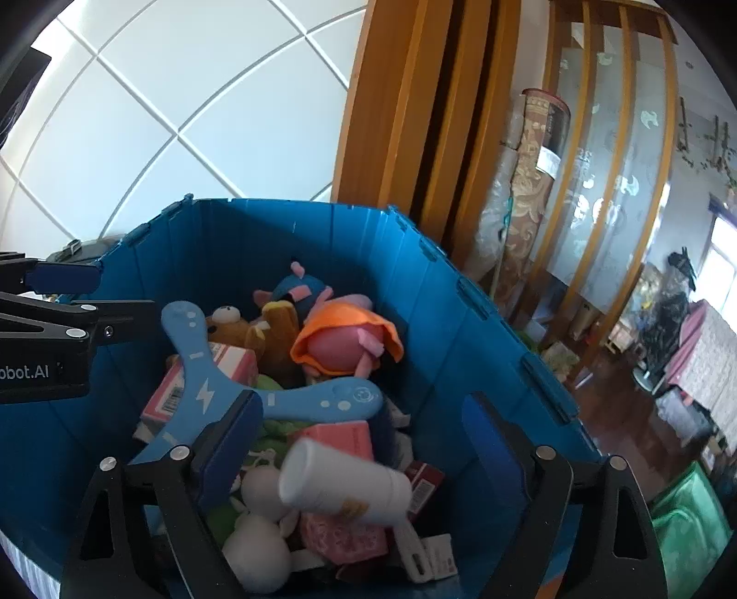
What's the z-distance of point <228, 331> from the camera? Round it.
13 inches

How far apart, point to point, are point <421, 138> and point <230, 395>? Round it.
28 inches

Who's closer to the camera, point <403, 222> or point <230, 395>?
point <230, 395>

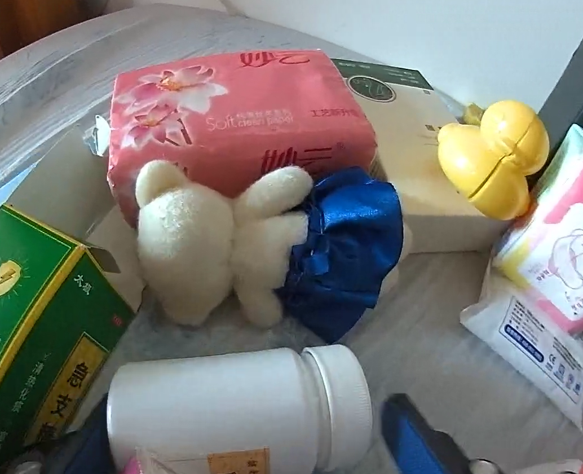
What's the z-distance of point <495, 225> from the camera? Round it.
6 inches

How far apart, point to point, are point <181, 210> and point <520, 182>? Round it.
5 inches

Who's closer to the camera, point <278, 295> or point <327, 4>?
point <278, 295>

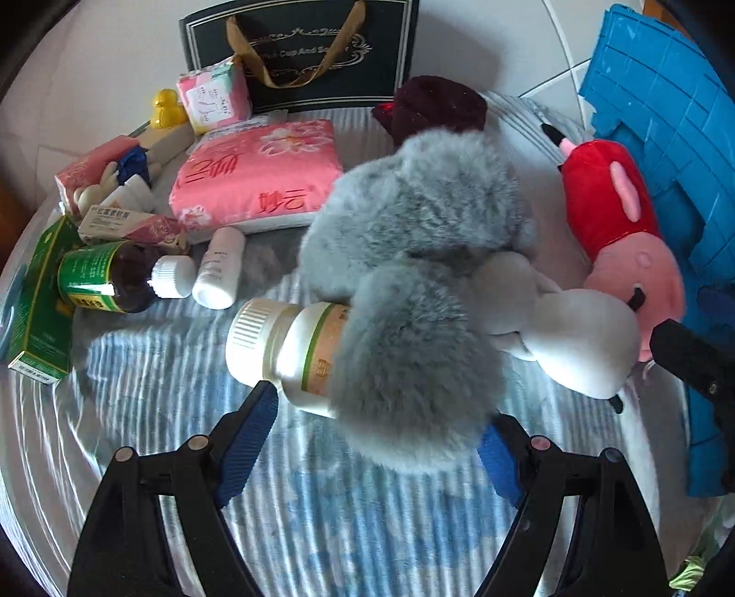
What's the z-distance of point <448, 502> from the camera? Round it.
5 inches

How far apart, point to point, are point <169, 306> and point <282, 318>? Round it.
4 inches

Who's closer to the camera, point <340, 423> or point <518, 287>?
point <340, 423>

